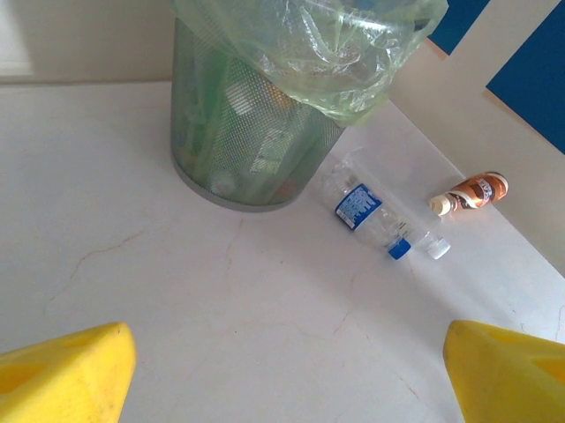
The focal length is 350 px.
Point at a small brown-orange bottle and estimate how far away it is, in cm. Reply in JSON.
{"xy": [472, 191], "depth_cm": 60.7}
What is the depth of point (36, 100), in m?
0.474
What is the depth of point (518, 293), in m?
0.553
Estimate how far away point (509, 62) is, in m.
0.679
